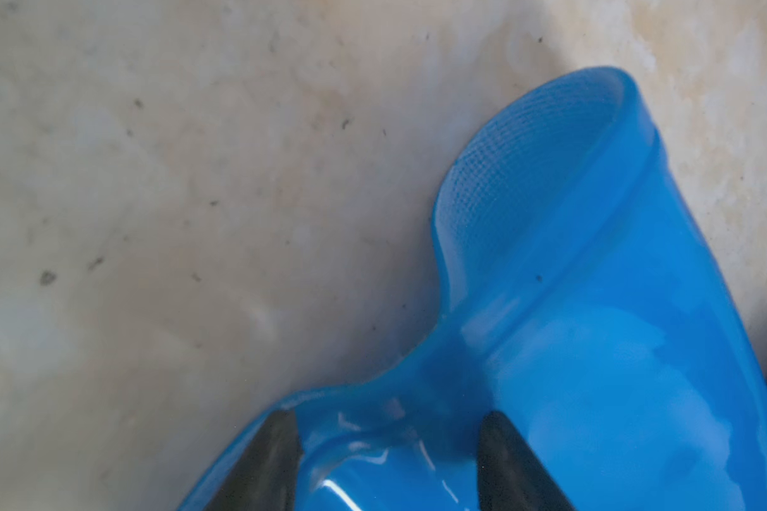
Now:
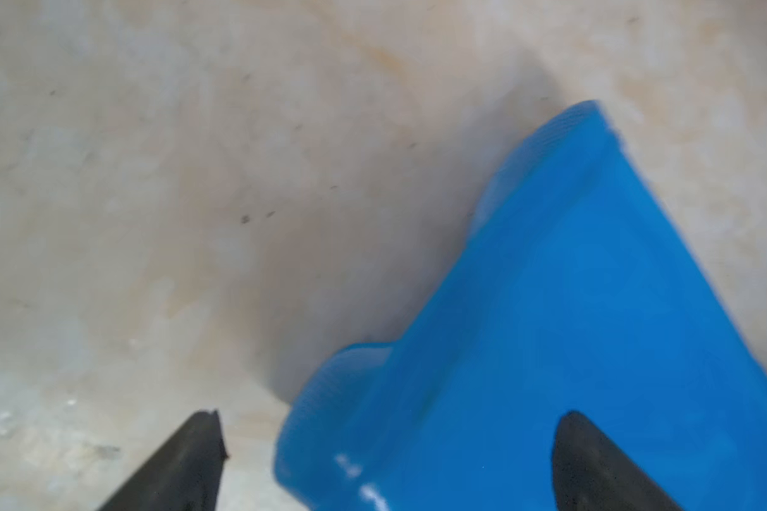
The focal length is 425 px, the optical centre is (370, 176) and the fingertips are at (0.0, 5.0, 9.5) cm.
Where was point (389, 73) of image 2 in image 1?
out of view
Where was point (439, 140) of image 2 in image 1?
[388, 111]
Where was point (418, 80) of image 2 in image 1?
[356, 13]
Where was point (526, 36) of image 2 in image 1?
out of view
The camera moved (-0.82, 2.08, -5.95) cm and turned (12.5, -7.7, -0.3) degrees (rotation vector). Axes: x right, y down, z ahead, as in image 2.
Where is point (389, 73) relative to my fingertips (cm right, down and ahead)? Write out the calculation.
Match in image 1: out of view, so can't triangulate
Depth ≈ 15.6 cm
Right of the camera ≈ 0.7 cm
Down from the camera ≈ -3.6 cm
Offset = (right, down, depth) - fingertips = (0.7, -3.6, 15.6) - (0.0, 5.0, 9.5) = (0.7, -8.6, 6.1) cm
If I closed now, would that point be between the fingertips? no
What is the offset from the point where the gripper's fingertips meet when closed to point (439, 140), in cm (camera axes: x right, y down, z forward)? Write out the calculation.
Match in image 1: (388, 111)
Lens distortion: small
Corrected for the turn = (388, 111) rotated by (-12.5, 7.7, 0.3) degrees = (446, 204)
Disparity in y = 204 - 140 = 64 px
Pixels from centre = 204 - 176 = 28 px
Depth = (focal length × move down - pixels from centre × move ahead) / disparity = (425 × 2.08 - 28 × (-5.95)) / 64 = (884 - (-166.6)) / 64 = 1050.6 / 64 = 16.4 cm
Right of the camera = (x - centre x) × depth / focal length = (439 - 370) × 16.4 / 425 = 2.7 cm
Down from the camera = (y - centre y) × depth / focal length = (140 - 176) × 16.4 / 425 = -1.4 cm
Offset = (right, down, depth) - fingertips = (2.7, -1.4, 16.4) - (0.0, 5.0, 9.5) = (2.7, -6.4, 6.9) cm
If I closed now, would that point be between the fingertips? no
